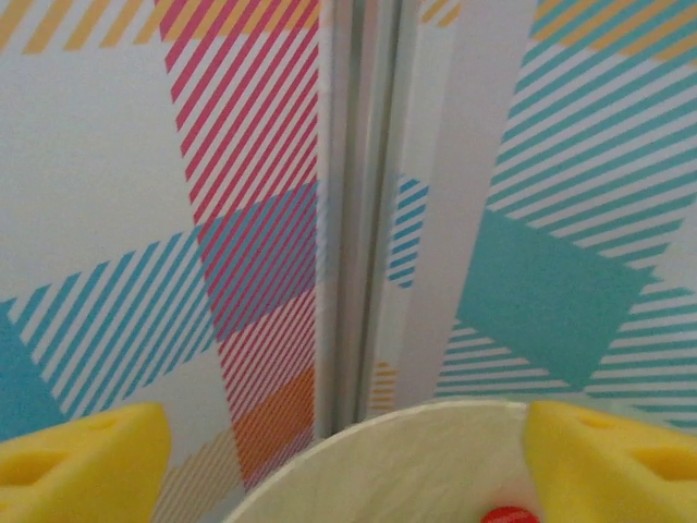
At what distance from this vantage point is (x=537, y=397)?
0.274 metres

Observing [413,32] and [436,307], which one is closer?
[413,32]

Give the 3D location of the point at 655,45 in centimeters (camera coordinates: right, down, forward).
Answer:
(12.2, -8.5, 16.6)

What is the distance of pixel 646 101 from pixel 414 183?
0.128 meters

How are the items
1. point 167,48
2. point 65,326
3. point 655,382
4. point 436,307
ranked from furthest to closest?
1. point 436,307
2. point 655,382
3. point 65,326
4. point 167,48

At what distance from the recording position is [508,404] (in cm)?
18.4

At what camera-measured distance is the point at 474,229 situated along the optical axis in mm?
257

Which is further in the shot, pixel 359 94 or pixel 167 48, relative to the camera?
pixel 359 94

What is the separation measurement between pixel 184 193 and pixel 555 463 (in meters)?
0.186

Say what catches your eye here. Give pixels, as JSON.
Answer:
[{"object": "red cap", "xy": [503, 514]}]

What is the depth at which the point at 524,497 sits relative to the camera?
0.211 meters

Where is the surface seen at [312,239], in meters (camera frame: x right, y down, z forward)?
(-0.021, -0.016, 0.295)

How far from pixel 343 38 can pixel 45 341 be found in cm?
20.5

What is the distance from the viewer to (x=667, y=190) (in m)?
0.182

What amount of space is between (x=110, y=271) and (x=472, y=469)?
7.62 inches

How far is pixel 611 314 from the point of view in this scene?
219 mm

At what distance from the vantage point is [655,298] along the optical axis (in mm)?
202

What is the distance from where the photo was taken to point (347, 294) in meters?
0.326
